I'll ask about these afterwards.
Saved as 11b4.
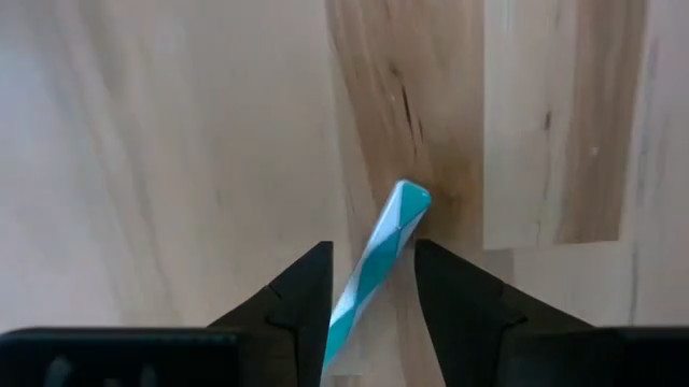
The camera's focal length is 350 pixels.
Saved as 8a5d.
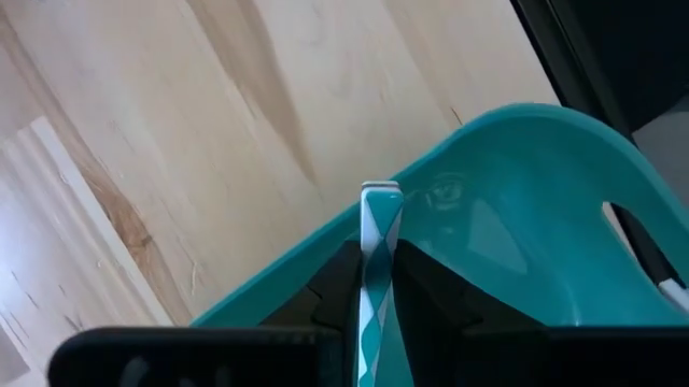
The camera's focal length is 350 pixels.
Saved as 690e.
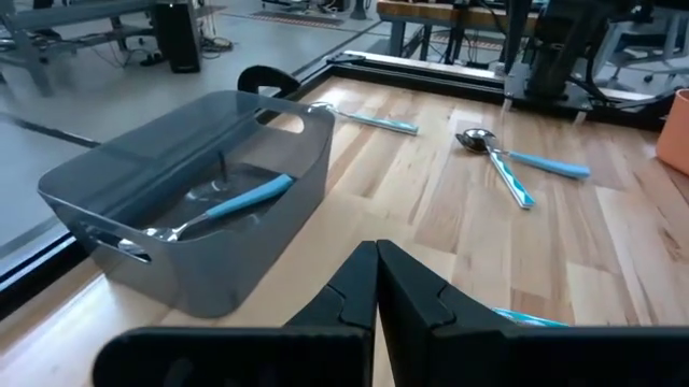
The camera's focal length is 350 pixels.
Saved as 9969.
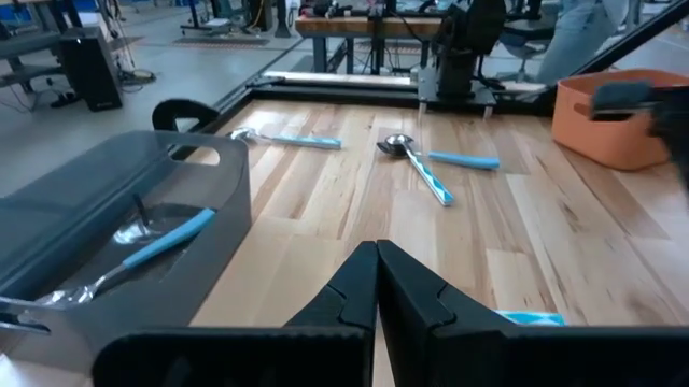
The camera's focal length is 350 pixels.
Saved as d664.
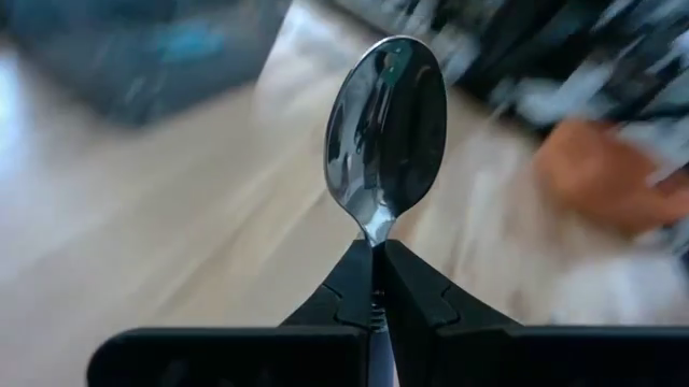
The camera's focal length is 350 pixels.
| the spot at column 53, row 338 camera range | 15.7 centimeters. |
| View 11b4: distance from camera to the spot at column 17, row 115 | 10.6 centimeters. |
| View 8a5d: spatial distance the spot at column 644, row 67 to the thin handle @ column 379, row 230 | 15.3 centimeters. |
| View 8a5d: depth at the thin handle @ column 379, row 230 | 9.1 centimeters. |
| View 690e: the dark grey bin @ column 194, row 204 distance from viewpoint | 32.9 centimeters. |
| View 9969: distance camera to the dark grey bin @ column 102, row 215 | 33.2 centimeters. |
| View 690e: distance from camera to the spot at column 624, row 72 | 283.9 centimeters. |
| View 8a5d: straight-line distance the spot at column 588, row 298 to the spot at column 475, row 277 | 5.1 centimeters. |
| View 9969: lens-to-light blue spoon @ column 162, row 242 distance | 31.0 centimeters. |
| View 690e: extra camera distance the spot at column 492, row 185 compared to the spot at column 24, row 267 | 13.6 centimeters. |
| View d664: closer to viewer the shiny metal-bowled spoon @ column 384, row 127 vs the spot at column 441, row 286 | The spot at column 441, row 286. |
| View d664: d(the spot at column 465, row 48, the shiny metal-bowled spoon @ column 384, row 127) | 60.1 centimeters. |
